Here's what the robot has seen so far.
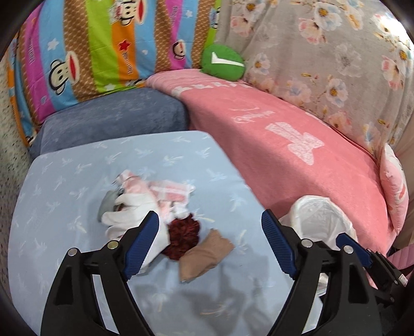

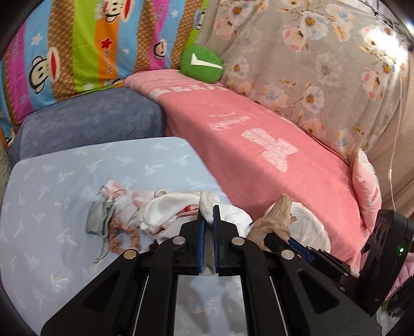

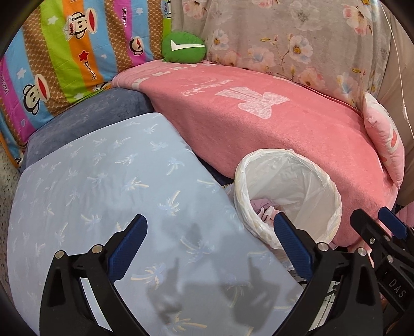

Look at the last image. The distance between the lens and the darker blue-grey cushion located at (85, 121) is 502 mm.
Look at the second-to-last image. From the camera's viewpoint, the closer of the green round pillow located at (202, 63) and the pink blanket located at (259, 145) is the pink blanket.
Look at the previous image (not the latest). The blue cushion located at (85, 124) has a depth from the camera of 444 mm.
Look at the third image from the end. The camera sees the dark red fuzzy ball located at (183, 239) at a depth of 228 mm.
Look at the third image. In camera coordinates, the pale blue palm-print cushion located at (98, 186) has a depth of 275 mm.
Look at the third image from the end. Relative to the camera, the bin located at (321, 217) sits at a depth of 382 mm.
